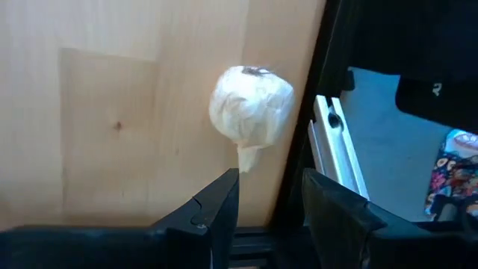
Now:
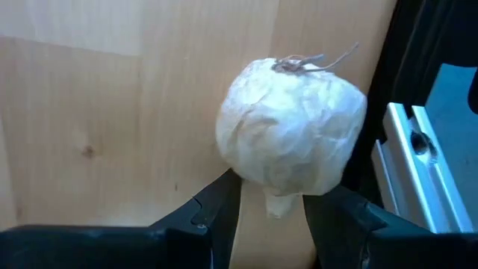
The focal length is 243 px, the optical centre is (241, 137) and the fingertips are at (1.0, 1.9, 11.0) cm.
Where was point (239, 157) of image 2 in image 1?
[224, 121]
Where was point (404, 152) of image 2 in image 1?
[324, 126]
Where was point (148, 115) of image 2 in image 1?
[160, 102]
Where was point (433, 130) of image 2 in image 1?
[343, 113]
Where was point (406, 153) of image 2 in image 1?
[326, 127]
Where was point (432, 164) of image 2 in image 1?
[341, 134]
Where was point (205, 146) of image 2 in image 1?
[198, 121]
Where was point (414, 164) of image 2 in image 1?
[330, 134]
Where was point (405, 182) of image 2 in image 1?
[325, 147]
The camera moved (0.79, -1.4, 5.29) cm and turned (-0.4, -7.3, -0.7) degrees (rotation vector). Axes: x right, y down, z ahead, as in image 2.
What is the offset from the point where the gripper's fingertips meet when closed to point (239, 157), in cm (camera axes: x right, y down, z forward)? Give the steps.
Match in image 1: (224, 121)
Lens distortion: small
With the camera's turn undone = (224, 121) rotated by (0.4, 7.3, 0.7) degrees = (255, 119)
Shift in y = 119 - 157 = -38 px
Pixels from centre = 119 - 137 = -18 px
Depth = (focal length * move down - pixels from centre * move ahead) / shift = (243 * (-1.4) - (-18) * 5.29) / (-38) = (-340.2 - (-95.22)) / (-38) = -244.98 / (-38) = 6.4 cm
Right of the camera = (x - centre x) * depth / focal length = (239 - 241) * 6.4 / 243 = -0.1 cm
Down from the camera = (y - centre y) * depth / focal length = (157 - 137) * 6.4 / 243 = 0.5 cm
Offset = (right, down, depth) - fingertips = (-0.1, 0.5, 6.4) - (1.0, 1.9, 11.0) = (-1.1, -1.4, -4.6) cm
Would closing now pinch that exact spot? no
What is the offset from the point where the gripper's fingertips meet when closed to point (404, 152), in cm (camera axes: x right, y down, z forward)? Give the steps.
Match in image 1: (324, 126)
Lens distortion: small
With the camera's turn undone = (324, 126) rotated by (0.4, 7.3, 0.7) degrees = (361, 125)
Shift in x = 361 - 404 = -43 px
Pixels from centre = 361 - 241 = 120 px
Depth = (focal length * move right - pixels from centre * move ahead) / shift = (243 * 0.79 - 120 * 5.29) / (-43) = (191.97 - 634.8) / (-43) = -442.83 / (-43) = 10.3 cm
Right of the camera = (x - centre x) * depth / focal length = (404 - 241) * 10.3 / 243 = 6.9 cm
Down from the camera = (y - centre y) * depth / focal length = (152 - 137) * 10.3 / 243 = 0.6 cm
Offset = (right, down, depth) - fingertips = (6.9, 0.6, 10.3) - (1.0, 1.9, 11.0) = (5.9, -1.3, -0.7) cm
Would closing now pinch that exact spot? no
